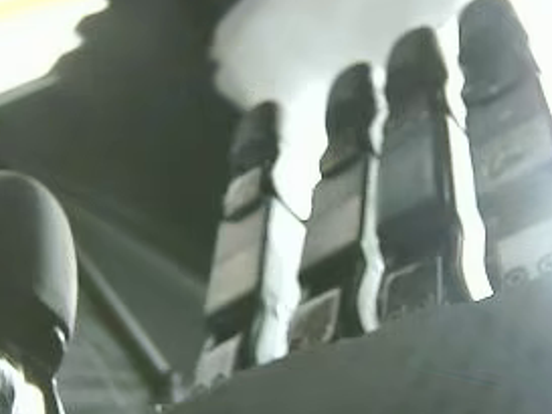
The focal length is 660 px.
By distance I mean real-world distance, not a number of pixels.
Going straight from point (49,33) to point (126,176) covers 71.2cm.
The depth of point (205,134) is 108.0cm.
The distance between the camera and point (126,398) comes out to 91.3cm.
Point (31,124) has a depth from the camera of 96.4cm.
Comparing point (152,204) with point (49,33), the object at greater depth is point (152,204).
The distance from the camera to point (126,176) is 103.7cm.
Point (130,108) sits 106.0cm from the camera.
